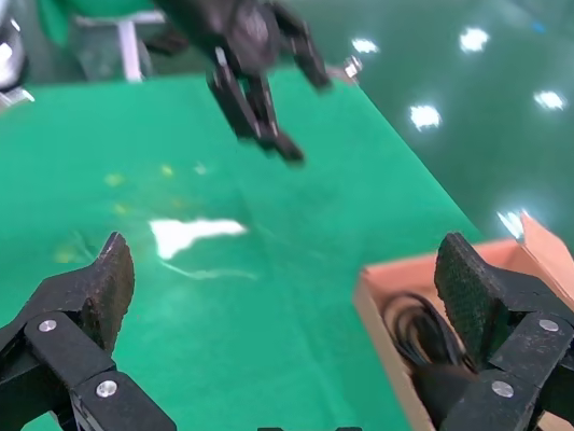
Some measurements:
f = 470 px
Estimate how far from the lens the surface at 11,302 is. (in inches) about 17.3 inches
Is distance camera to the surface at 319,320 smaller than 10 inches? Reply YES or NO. NO
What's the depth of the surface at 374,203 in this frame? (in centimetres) about 59.8 centimetres
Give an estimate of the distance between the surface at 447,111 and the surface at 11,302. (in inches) about 83.2 inches
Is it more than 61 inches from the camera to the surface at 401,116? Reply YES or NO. YES
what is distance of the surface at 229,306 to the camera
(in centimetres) about 46.3 centimetres
